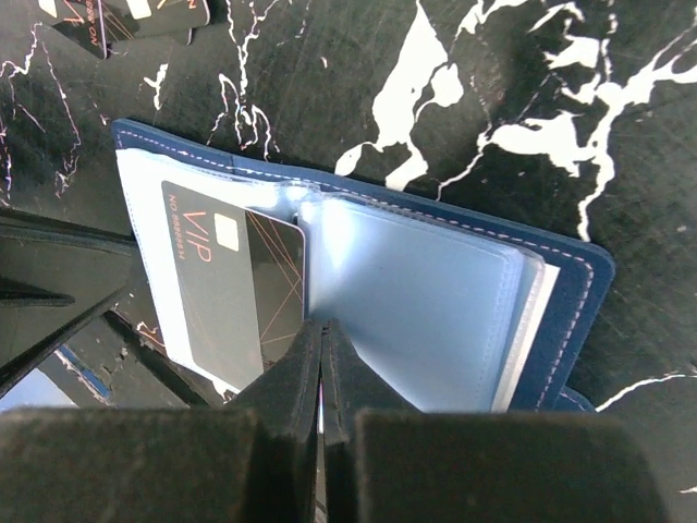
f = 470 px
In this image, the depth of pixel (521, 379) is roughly 12.6 cm.
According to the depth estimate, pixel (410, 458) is 3.1 cm from the camera.
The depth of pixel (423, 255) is 12.1 cm.
